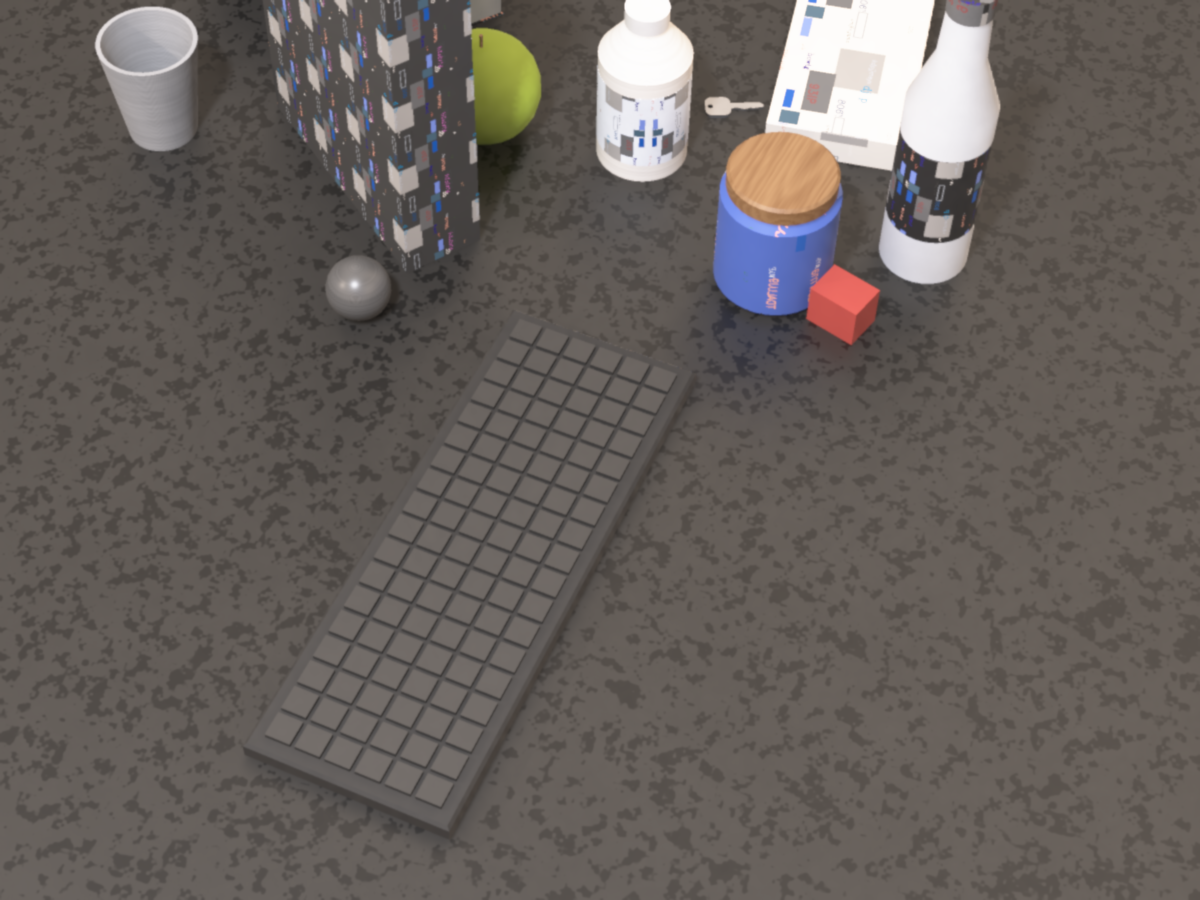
(1) Tell me the distance from the camera to the key located at (x=725, y=107).
[1] 1.56 meters
[2] 3.07 meters
Solution: [1]
(2) Tell me the distance from the camera to the point at (x=570, y=493).
[1] 0.61 meters
[2] 1.34 meters
Solution: [2]
(3) Tell me the distance from the camera to the cup located at (x=155, y=95).
[1] 0.31 meters
[2] 0.14 meters
[3] 0.68 meters
[4] 1.48 meters
Solution: [4]
